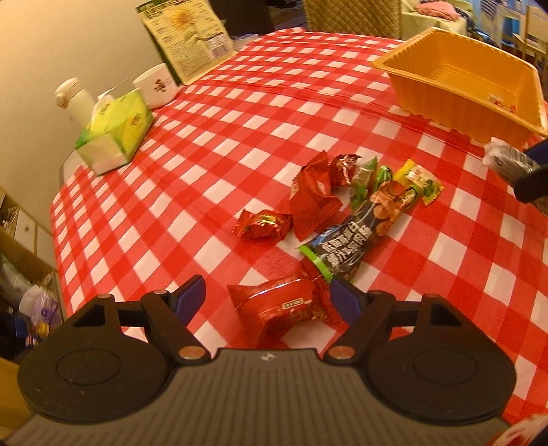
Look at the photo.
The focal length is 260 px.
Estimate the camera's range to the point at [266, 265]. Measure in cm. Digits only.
20.1
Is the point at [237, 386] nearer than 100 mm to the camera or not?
yep
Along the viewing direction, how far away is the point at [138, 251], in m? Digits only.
0.255
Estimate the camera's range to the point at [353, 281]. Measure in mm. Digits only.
174
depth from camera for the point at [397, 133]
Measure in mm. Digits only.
249
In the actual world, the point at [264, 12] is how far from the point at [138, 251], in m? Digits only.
1.221
